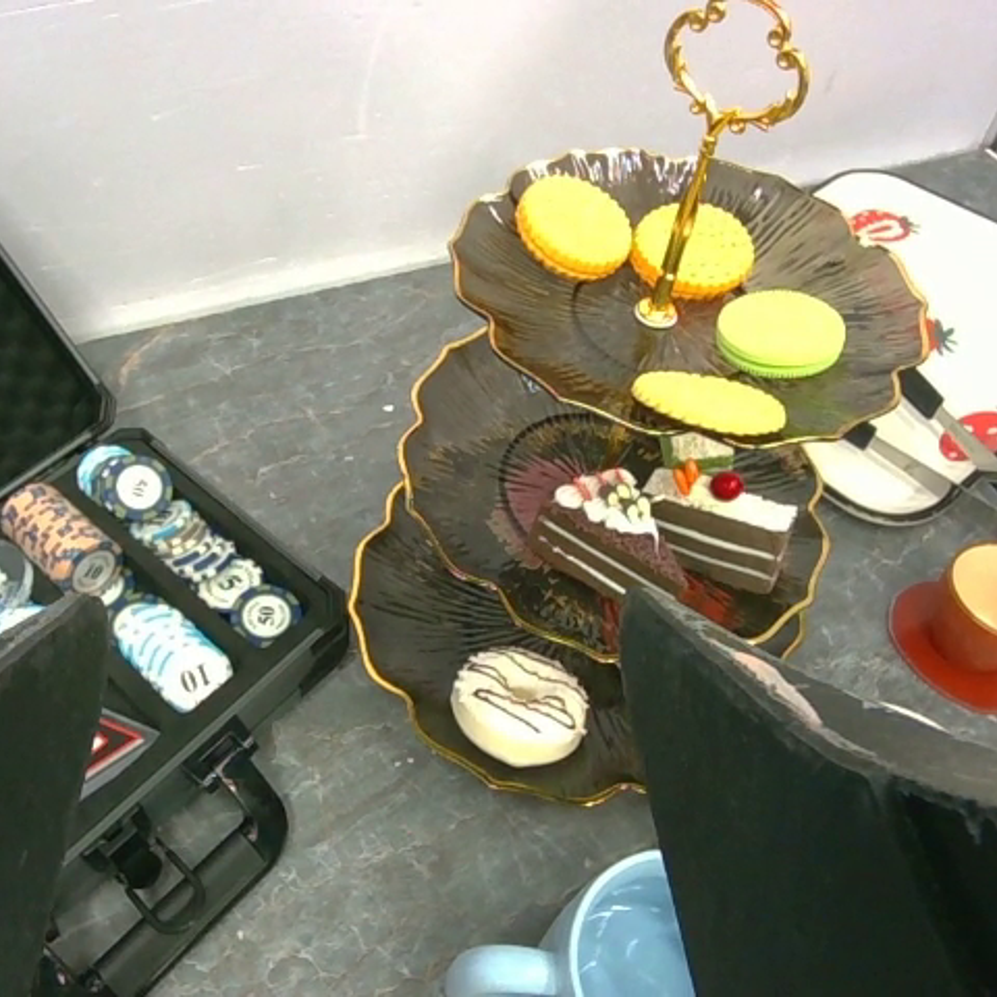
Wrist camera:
1. which way does the white donut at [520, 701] need to move to get to the gold-rimmed stand at [734, 119]? left or right?
Right.
2. If the gripper picked up the white donut, would it bring it closer to the camera or farther from the camera to place it at the gold-rimmed stand at [734, 119]?
Closer.
3. What displacement of the gold-rimmed stand at [734, 119], in camera-frame left/right, up/down and forward/back, would make it coincide with the blue mug at [611, 954]? (Unit: cm) No need to be exact.
1 cm to the left, 32 cm down and 11 cm forward.
4. Which direction in the image, down or up, should the gold-rimmed stand at [734, 119] be moved toward the white donut?
Down.
5. Given a maximum jaw aperture of 13 cm, is the white donut narrow enough to be grasped between the jaws? Answer yes or no.
Yes.
